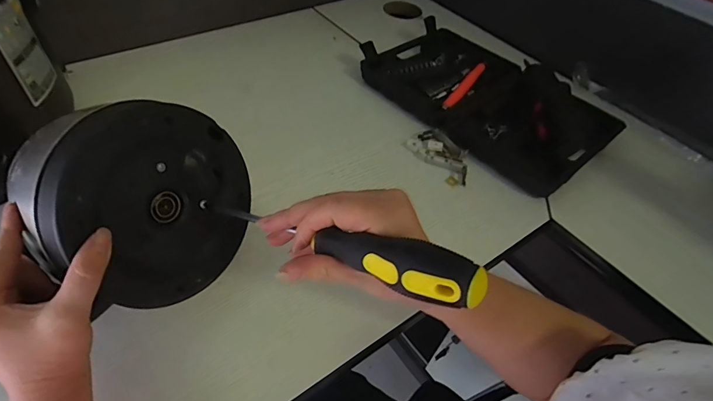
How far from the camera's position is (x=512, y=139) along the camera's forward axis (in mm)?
557

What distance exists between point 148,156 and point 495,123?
0.461 m

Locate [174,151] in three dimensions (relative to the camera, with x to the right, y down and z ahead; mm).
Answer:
(-138, -37, 299)

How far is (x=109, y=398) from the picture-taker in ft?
1.005

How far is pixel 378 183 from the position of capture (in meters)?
0.502

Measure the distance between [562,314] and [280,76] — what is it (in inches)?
19.35

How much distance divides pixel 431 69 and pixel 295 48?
0.761 feet

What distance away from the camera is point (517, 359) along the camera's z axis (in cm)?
33.3

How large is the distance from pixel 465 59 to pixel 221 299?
21.80 inches

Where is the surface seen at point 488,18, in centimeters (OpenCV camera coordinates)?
(25.9, -36.0, 81.6)

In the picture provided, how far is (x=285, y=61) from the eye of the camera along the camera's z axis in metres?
0.653

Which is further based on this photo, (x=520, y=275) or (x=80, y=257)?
(x=520, y=275)

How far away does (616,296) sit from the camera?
1.519ft

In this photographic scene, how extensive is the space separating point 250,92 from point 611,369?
1.752ft

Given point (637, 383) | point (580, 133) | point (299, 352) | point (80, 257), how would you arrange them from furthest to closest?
1. point (580, 133)
2. point (299, 352)
3. point (637, 383)
4. point (80, 257)

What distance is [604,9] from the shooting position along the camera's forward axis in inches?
24.46

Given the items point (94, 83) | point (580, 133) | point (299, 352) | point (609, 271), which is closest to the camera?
point (299, 352)

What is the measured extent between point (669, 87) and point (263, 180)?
0.637 m

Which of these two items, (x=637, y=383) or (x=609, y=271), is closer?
(x=637, y=383)

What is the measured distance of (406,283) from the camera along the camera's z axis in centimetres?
20.9

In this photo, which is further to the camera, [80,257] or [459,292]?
[80,257]

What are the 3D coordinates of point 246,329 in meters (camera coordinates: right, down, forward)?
(-0.102, 0.119, 0.365)

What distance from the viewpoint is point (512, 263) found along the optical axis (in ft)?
2.014
